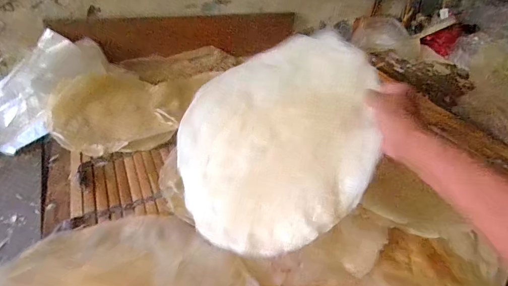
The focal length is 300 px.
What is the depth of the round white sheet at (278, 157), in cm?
45.3
